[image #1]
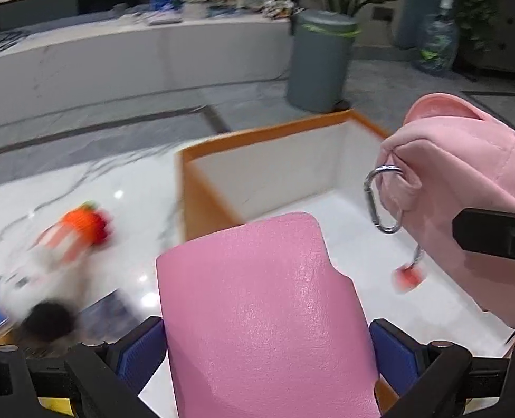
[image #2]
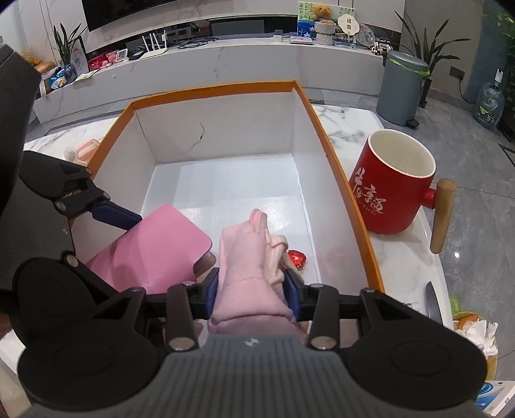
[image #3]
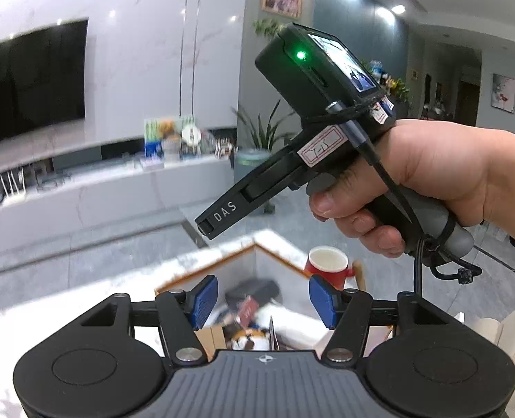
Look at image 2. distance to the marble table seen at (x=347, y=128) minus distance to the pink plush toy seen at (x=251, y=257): 10.6 in
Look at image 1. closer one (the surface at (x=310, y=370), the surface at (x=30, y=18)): The surface at (x=310, y=370)
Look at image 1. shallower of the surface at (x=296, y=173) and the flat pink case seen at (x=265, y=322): The flat pink case seen at (x=265, y=322)
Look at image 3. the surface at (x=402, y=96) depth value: 110.7 in
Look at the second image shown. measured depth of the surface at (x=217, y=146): 12.7 in
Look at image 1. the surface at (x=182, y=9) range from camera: 62.5 in
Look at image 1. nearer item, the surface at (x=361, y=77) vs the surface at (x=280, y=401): The surface at (x=280, y=401)
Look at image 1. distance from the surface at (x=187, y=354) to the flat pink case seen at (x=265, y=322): 1.3 in
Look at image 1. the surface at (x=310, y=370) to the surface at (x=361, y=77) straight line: 84.3 in
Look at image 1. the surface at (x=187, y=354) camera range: 5.3 in
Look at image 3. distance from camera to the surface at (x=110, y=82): 53.1 in
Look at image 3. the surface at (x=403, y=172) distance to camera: 5.2 in
